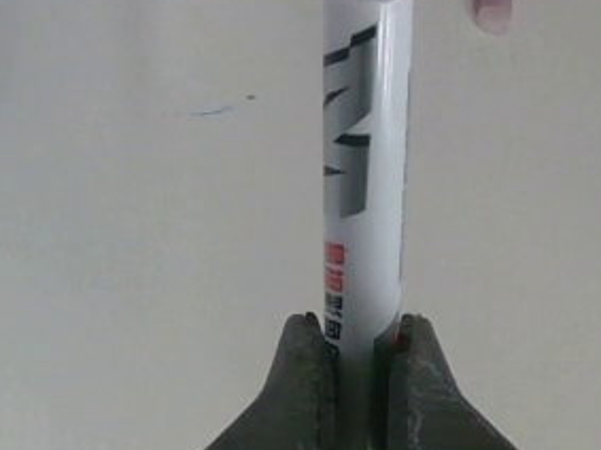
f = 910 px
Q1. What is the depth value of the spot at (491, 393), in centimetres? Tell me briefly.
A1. 30.3 centimetres.

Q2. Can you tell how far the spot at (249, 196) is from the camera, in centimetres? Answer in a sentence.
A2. It's roughly 26.5 centimetres from the lens.

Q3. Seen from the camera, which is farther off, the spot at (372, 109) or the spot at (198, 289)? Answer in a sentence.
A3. The spot at (198, 289) is more distant.

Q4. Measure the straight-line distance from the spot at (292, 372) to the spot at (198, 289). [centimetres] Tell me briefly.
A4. Looks like 14.2 centimetres.

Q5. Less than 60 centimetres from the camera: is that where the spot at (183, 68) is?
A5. yes

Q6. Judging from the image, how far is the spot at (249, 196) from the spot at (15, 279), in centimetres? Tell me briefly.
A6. 6.8 centimetres

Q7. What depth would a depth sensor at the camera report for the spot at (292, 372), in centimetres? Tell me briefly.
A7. Maybe 11.5 centimetres.

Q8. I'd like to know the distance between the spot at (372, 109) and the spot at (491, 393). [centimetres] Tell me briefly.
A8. About 22.0 centimetres.

